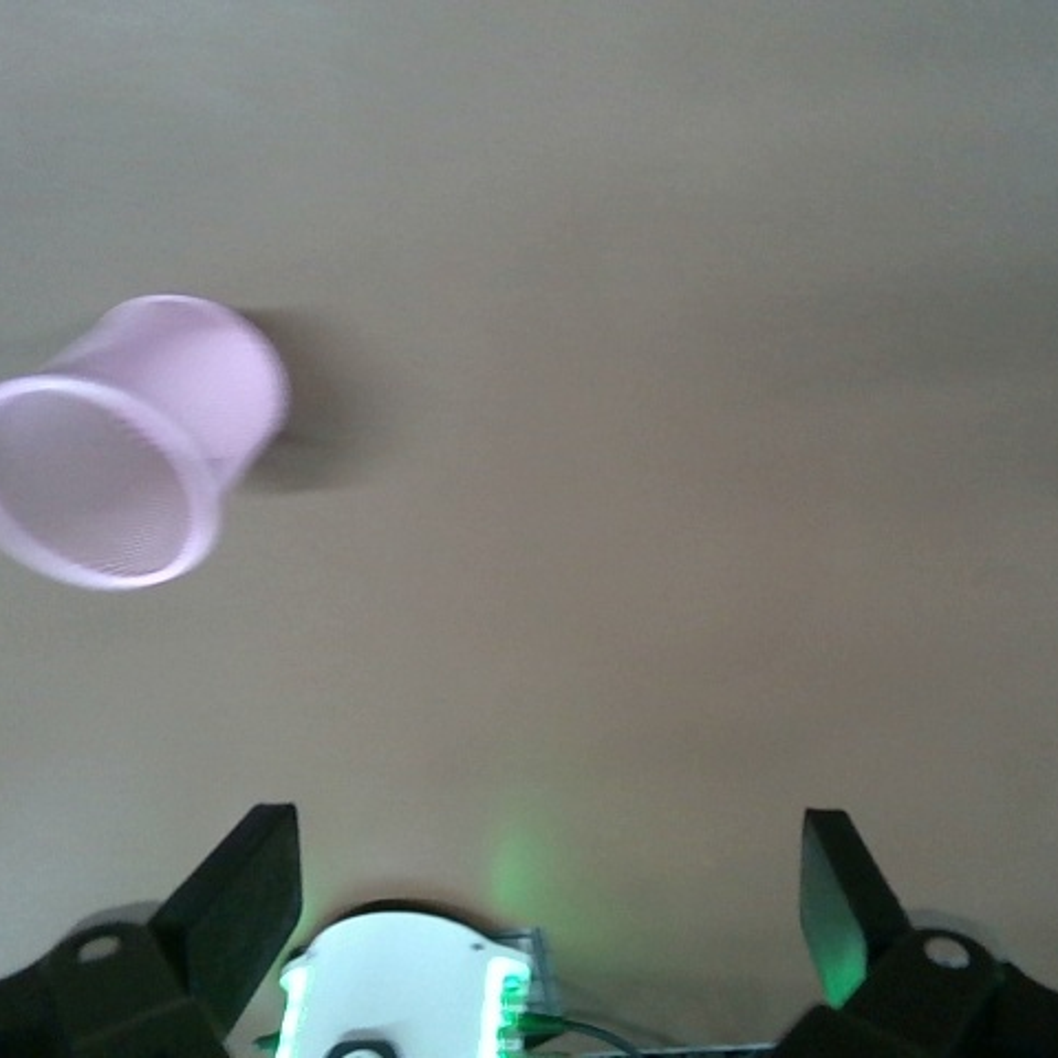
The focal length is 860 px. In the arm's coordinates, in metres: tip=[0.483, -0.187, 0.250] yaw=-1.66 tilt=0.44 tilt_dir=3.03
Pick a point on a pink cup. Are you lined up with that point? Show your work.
Pink cup: at (109, 441)
Spot straight below the gripper: (585, 378)
Error right in the picture ≈ -0.218 m
Error up in the picture ≈ -0.018 m
Picture right, in the arm's axes = (cos(yaw), sin(yaw)) = (cos(-1.66), sin(-1.66)) = (-0.089, -0.996)
Picture up, in the arm's axes = (-sin(yaw), cos(yaw)) = (0.996, -0.089)
Move = error right · picture right + error up · picture up = -0.218 · (-0.089, -0.996) + (-0.018) · (0.996, -0.089) = (0.001, 0.219) m
Goal = tip + move = (0.483, -0.187) + (0.001, 0.219) = (0.484, 0.032) m
Length of the move = √(0.001² + 0.219²) = 0.219 m
Lined up (within 0.02 m)? 0.219 ≥ 0.02, so no
